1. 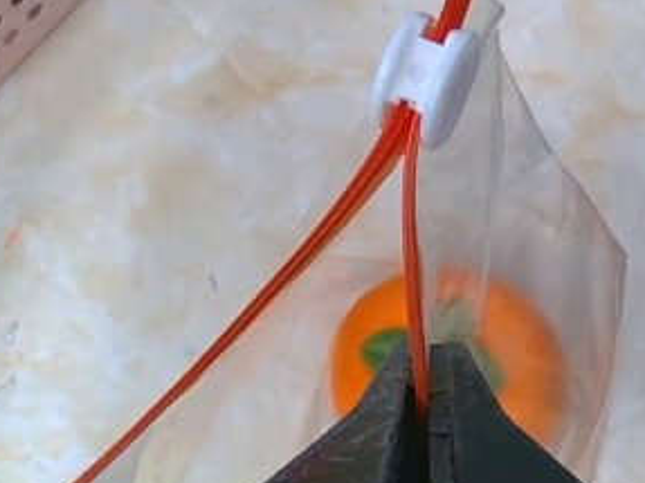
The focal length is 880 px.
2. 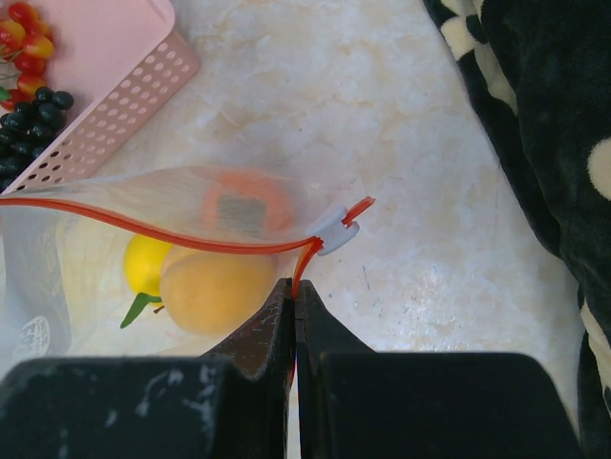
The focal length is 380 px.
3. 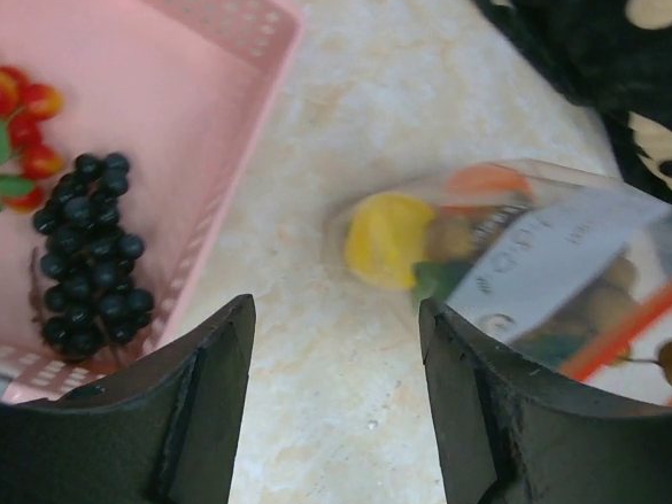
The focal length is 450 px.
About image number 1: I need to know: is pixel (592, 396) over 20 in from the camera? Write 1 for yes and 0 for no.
0
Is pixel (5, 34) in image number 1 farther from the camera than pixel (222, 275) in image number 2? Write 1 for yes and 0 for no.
1
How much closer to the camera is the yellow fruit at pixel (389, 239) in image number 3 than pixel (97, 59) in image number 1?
3.4 in
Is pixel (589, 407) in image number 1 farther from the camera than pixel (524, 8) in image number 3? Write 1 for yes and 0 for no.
0
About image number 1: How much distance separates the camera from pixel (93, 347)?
Around 15.7 in
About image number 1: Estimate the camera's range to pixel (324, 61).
Around 15.9 in
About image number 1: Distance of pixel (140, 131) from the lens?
Around 16.2 in
